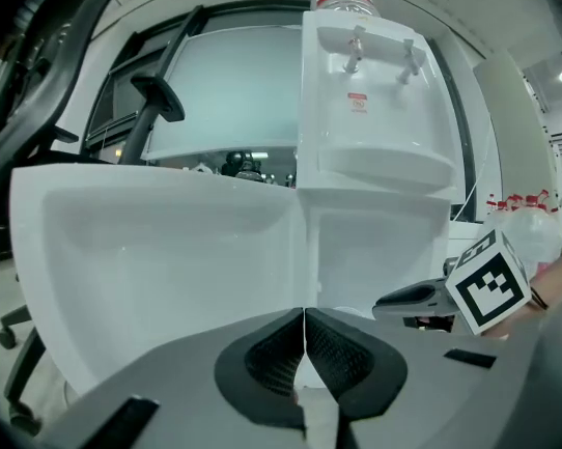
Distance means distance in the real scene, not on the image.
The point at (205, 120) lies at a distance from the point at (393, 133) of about 105.6 cm.
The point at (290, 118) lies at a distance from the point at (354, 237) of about 89.9 cm.
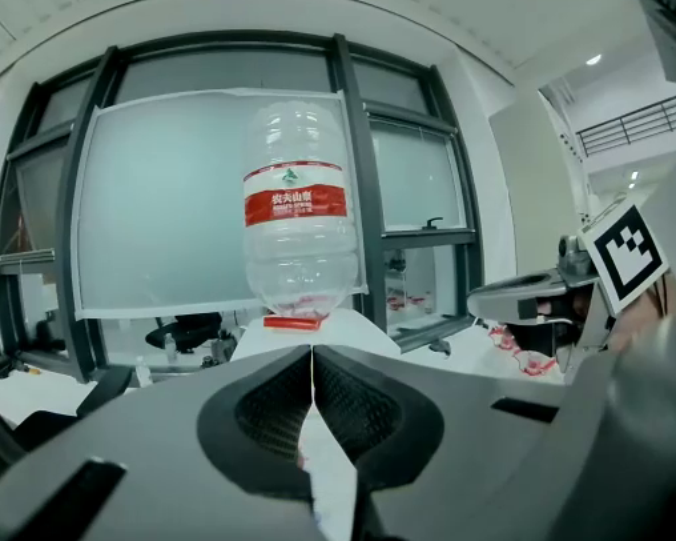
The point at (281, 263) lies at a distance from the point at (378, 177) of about 99.1 cm.
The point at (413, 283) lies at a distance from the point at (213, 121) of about 171.3 cm.
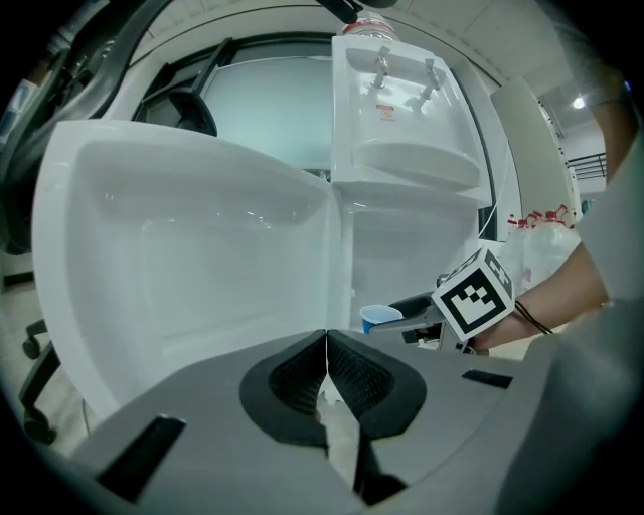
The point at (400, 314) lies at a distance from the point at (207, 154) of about 32.4 cm.
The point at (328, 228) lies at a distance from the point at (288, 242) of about 5.6 cm.
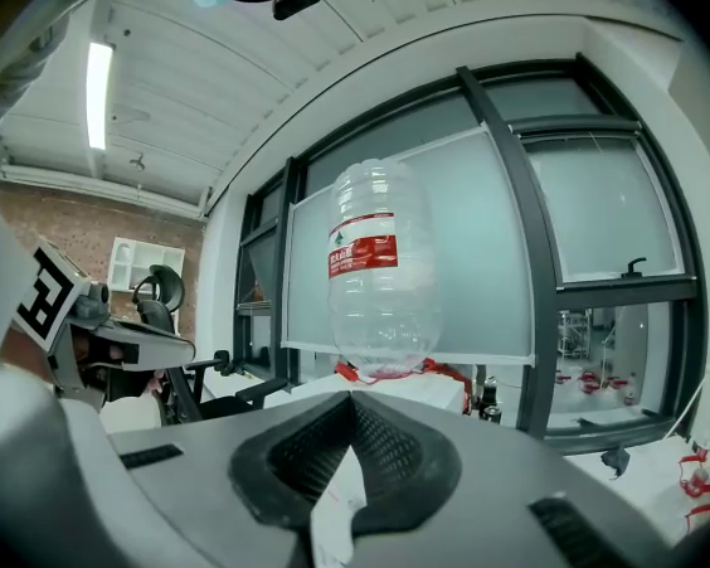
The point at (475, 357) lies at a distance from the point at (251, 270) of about 212.4 cm.
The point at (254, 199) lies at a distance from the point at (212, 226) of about 73.6 cm.
